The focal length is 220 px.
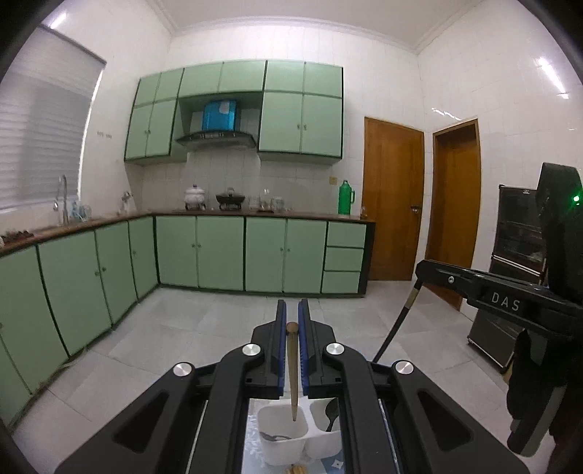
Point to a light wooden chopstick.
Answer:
(292,368)

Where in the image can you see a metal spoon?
[273, 437]

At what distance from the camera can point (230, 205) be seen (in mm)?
2150

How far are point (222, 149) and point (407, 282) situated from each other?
2841 mm

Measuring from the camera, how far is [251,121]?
7.322 feet

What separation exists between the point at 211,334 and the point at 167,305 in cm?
62.7

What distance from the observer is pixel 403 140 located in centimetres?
233.0

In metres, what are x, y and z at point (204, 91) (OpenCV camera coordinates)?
(-0.868, -1.569, 1.714)

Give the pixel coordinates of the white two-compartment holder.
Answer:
(277, 456)

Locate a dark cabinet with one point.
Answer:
[517,255]

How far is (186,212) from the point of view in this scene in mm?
1925

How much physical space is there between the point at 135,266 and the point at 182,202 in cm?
106.6

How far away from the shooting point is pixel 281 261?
2.03 metres

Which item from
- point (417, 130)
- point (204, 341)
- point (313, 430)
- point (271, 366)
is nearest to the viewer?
point (271, 366)

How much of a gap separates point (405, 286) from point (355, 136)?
1.92 meters

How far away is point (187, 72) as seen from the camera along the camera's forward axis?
64.44 inches

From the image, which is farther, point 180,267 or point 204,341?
point 180,267

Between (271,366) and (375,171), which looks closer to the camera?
(271,366)

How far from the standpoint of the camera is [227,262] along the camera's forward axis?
2.02m

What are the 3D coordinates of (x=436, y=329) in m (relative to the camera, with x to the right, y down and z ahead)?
(1.231, 0.693, 1.505)

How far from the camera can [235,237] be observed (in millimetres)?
1966
